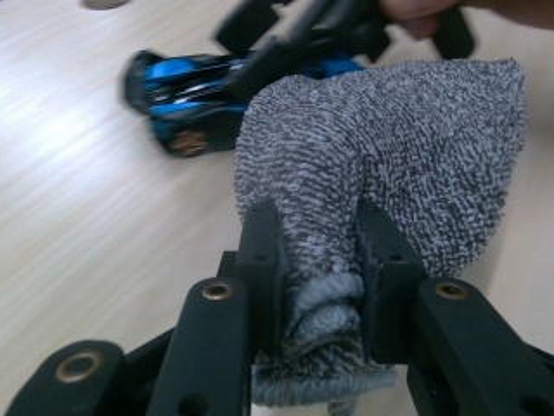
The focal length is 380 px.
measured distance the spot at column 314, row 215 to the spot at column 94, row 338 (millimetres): 117
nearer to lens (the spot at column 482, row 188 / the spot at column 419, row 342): spot at column 419, row 342
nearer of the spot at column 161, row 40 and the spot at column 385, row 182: spot at column 385, row 182
